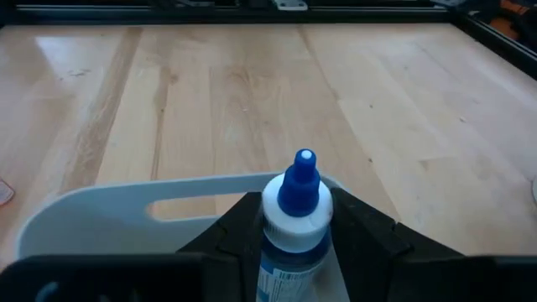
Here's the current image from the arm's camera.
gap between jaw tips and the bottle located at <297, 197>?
The bottle located at <297, 197> is 21mm away.
